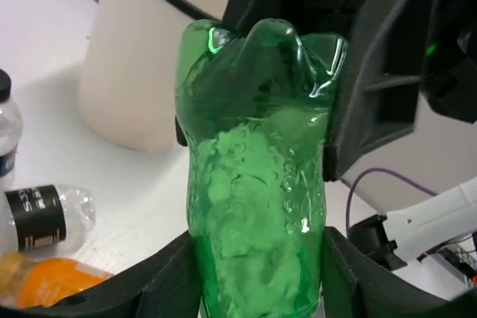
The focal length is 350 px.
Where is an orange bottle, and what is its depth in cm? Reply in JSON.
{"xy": [39, 280], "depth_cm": 31.4}
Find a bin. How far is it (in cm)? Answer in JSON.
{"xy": [139, 57], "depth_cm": 40.8}
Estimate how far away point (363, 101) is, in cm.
13.8
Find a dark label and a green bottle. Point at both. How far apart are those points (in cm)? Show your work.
Dark label: pixel (41, 217), depth ≈ 33.9 cm
Green bottle: pixel (255, 208), depth ≈ 11.5 cm
Gap across the image ≈ 22.2 cm
Depth gap = 33.9 − 11.5 = 22.4 cm
Total distance = √(gap across the image² + depth gap²) = √(22.2² + 22.4²) = 31.5 cm
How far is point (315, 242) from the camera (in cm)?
12.8
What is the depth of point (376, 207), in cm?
88.7
